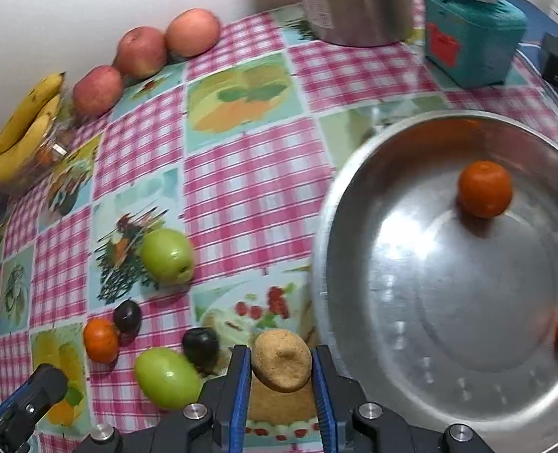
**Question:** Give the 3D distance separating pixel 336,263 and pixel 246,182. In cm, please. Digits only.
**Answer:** 10.8

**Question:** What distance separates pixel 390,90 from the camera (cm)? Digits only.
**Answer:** 24.5

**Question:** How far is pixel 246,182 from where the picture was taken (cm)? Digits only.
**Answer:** 24.4

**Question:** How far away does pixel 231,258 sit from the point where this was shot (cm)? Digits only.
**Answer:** 22.1

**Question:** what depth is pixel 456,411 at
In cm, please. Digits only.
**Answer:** 13.6

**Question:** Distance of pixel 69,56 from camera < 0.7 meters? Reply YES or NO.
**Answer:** YES

